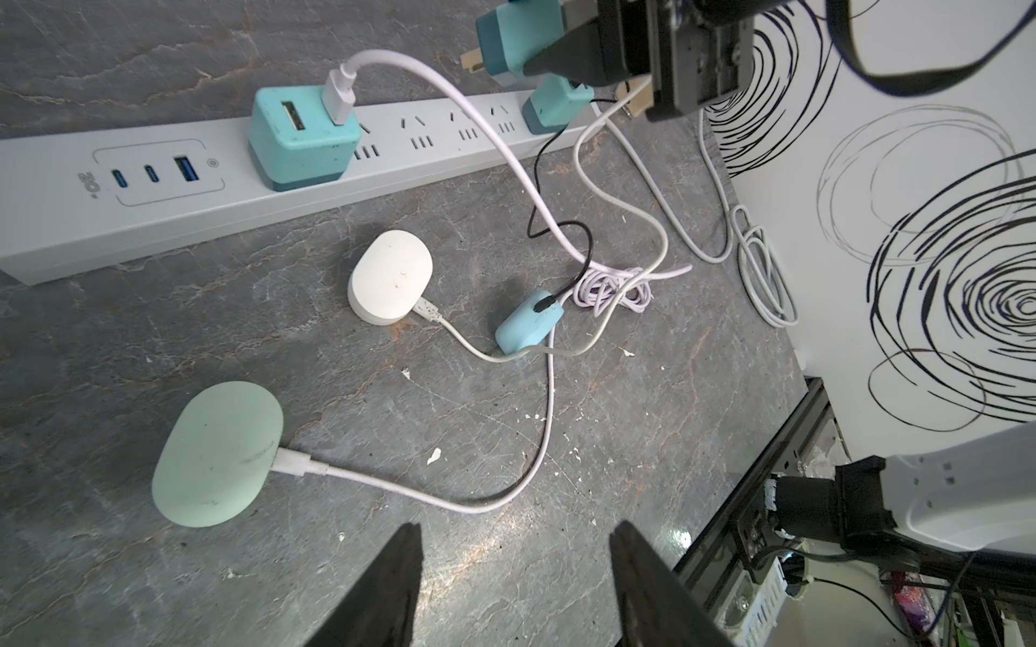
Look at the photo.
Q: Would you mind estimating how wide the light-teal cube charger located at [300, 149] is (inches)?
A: 2.0 in, roughly.
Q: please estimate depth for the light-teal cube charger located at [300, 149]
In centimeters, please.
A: I'd estimate 16.3 cm.
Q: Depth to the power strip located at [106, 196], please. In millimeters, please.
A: Looks like 155 mm.
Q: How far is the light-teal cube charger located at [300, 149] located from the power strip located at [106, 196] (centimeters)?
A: Roughly 8.2 cm.
